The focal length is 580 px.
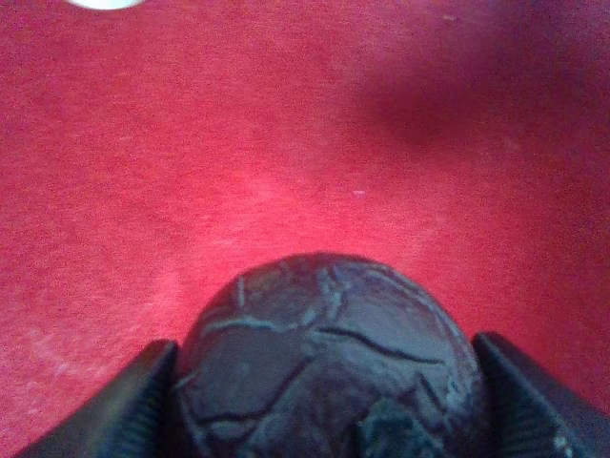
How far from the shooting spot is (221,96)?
0.894 feet

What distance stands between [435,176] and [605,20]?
0.110 metres

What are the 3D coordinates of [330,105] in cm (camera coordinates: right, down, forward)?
(1.3, -5.8, 27.7)

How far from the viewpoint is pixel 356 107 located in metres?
0.278

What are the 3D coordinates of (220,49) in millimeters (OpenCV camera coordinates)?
(-38, -82, 268)

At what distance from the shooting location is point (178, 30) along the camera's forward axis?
0.266 metres

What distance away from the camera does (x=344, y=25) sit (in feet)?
0.883

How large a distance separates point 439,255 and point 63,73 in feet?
0.662

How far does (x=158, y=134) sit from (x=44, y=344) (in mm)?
118

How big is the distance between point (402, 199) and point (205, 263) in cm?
10.4

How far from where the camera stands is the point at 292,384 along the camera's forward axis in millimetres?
85

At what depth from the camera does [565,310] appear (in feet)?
1.049

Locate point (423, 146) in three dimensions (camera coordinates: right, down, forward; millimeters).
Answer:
(59, -39, 287)

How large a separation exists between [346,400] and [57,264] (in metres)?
0.232

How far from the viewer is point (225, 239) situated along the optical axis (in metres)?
0.287

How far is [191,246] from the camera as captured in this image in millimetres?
286

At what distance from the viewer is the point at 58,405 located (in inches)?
11.40

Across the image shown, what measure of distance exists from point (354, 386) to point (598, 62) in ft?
0.870
